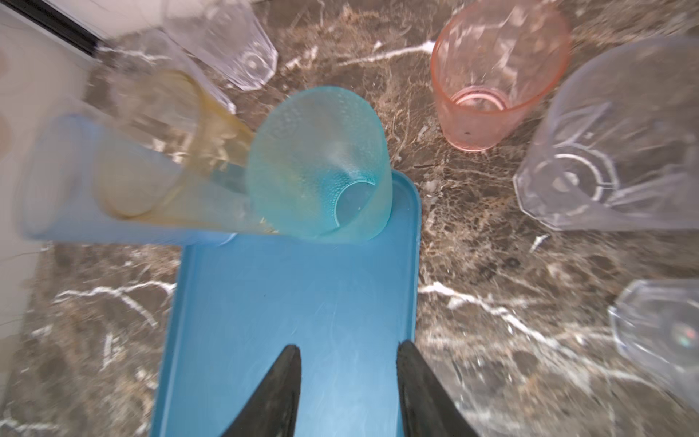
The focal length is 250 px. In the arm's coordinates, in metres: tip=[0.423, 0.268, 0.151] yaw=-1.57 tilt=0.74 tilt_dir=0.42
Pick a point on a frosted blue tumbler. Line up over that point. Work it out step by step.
Frosted blue tumbler: pixel (59, 213)
Going straight down, the gripper lands at: (398, 308)
Error right in the image ≈ -0.185 m
Error up in the image ≈ 0.064 m
Image right, in the arm's axes = (cos(yaw), sin(yaw)) = (cos(-1.57), sin(-1.57)) = (0.001, -1.000)
Image up, in the arm's axes = (-sin(yaw), cos(yaw)) = (1.000, 0.001)
Move = error right * image right + error up * image up = -0.185 * (0.001, -1.000) + 0.064 * (1.000, 0.001) = (0.064, 0.185) m
Target = tip + move = (0.423, 0.268) + (0.064, 0.185) = (0.487, 0.453) m
Distance to move = sqrt(0.064^2 + 0.185^2) = 0.196 m
Lined up to begin with (within 0.02 m)? 0.196 >= 0.02, so no
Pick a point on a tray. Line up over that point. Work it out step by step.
Tray: pixel (268, 292)
Going straight down, the gripper lands at: (398, 308)
Error right in the image ≈ -0.132 m
Error up in the image ≈ 0.010 m
Image right, in the arm's axes = (cos(yaw), sin(yaw)) = (cos(-1.57), sin(-1.57)) = (0.001, -1.000)
Image up, in the arm's axes = (-sin(yaw), cos(yaw)) = (1.000, 0.001)
Move = error right * image right + error up * image up = -0.132 * (0.001, -1.000) + 0.010 * (1.000, 0.001) = (0.010, 0.132) m
Target = tip + move = (0.423, 0.268) + (0.010, 0.132) = (0.433, 0.400) m
Distance to move = sqrt(0.010^2 + 0.132^2) = 0.132 m
Lined up to begin with (within 0.02 m)? 0.132 >= 0.02, so no
